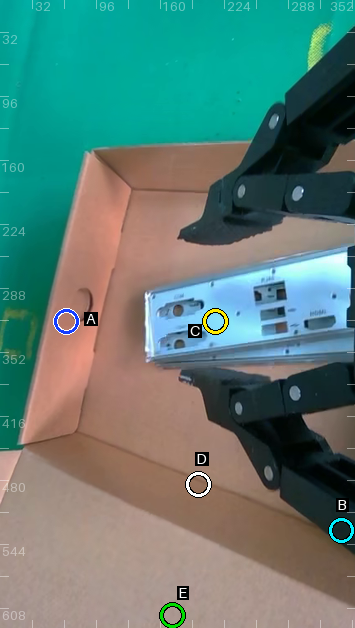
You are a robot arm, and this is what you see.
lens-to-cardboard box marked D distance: 0.191m
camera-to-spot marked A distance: 0.208m
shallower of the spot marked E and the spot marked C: the spot marked E
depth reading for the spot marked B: 0.078m
